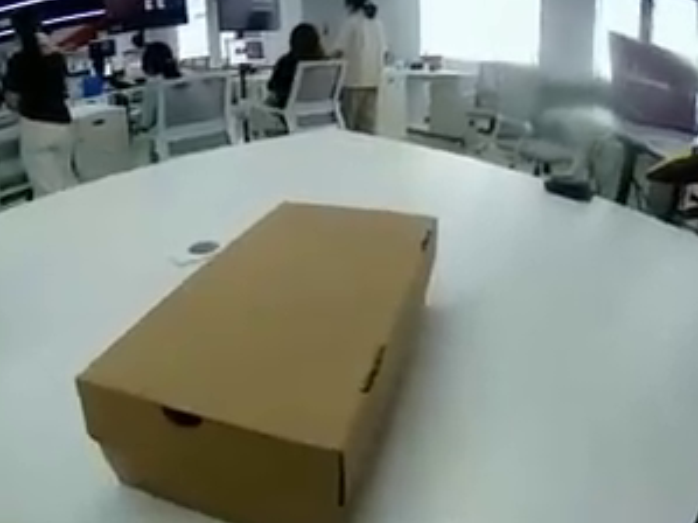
1. Compute the depth of the round white tabletop at x=552, y=356 in camera coordinates. [millimeters] Just the number.
408
2. how far between the round white tabletop at x=552, y=356 and the closed brown cardboard shoe box at x=262, y=360
[millimeters] Just the number.
277
3. ok so the closed brown cardboard shoe box at x=262, y=360 and the big white table at x=526, y=402, which one is further away from the camera in this shot
big white table
